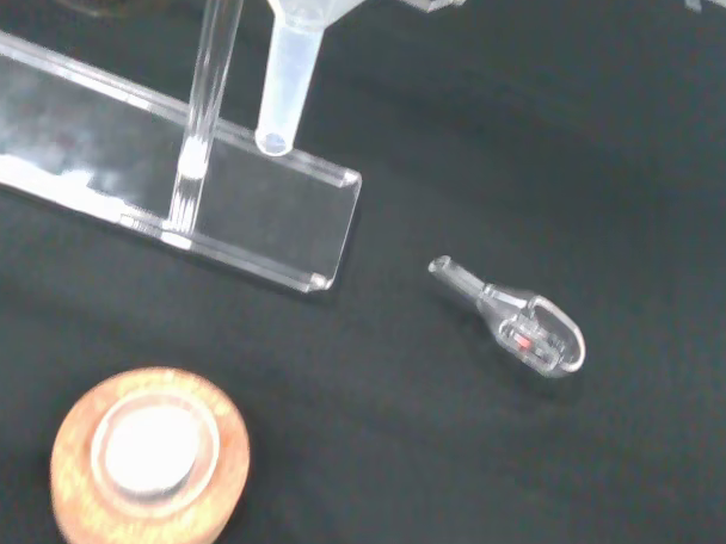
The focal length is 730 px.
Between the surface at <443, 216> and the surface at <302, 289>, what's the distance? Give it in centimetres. The distance is about 12.5 cm.
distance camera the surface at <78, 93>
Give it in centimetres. The depth is 44.3 cm.
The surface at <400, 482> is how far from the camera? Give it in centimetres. Close to 36.4 cm.
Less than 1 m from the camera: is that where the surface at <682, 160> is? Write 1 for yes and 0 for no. 1
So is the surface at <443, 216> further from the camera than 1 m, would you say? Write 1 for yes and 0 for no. 0
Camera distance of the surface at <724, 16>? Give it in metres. Close to 0.843 m.
